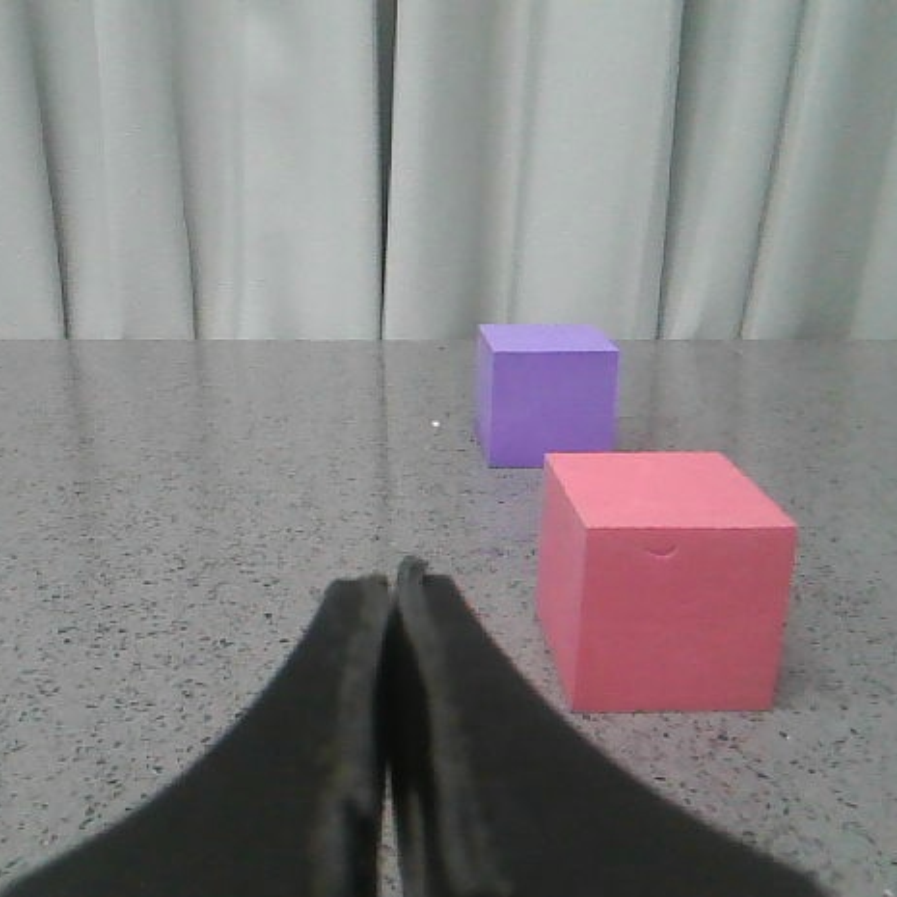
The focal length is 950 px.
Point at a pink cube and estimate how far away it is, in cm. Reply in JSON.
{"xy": [664, 548], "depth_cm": 27.1}
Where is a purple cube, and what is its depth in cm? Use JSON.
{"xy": [548, 377], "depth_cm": 46.0}
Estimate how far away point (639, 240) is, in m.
0.691
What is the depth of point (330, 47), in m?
0.642
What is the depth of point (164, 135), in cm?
65.7
